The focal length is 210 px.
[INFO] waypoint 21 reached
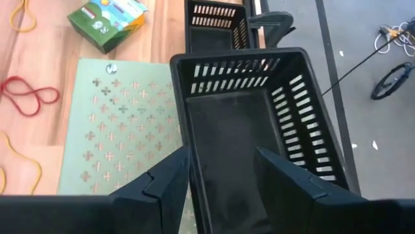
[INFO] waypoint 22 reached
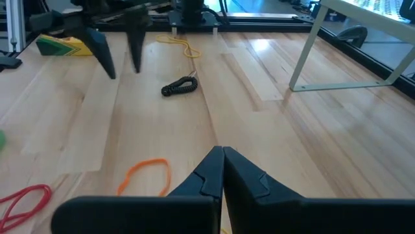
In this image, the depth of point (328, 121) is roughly 12.7 in.
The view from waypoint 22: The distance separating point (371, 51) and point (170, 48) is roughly 18.6 in.
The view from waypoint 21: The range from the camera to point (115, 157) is 6.8 in.
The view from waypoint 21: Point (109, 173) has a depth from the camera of 6.6 in.
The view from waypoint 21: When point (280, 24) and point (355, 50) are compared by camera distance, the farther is point (355, 50).
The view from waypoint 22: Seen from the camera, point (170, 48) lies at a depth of 18.7 in.
